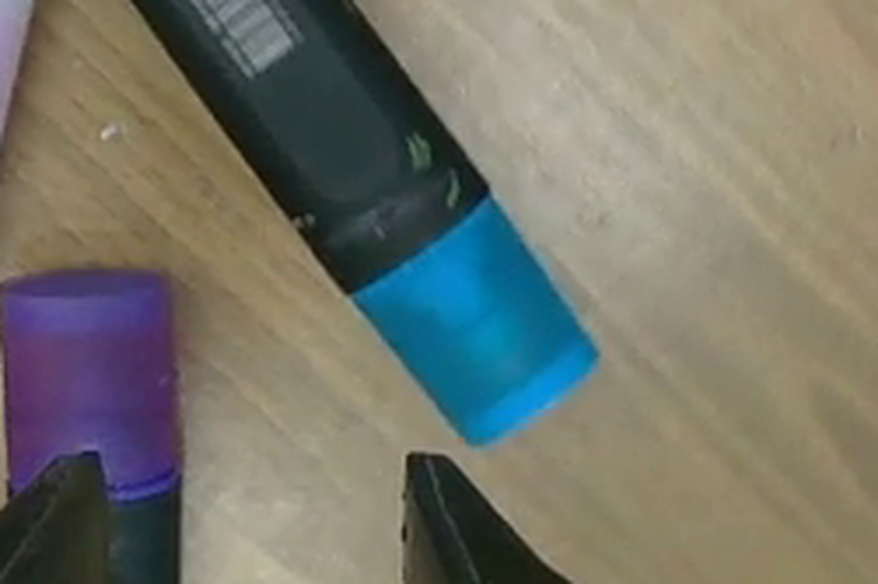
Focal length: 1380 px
Tell me if the blue cap near (473, 312) is wider than 1 centimeter. Answer yes or no. -> Yes.
What's the distance from my viewpoint to the purple cap near (82, 330)? In centimetres, please. Leave out the unit. -> 20.4
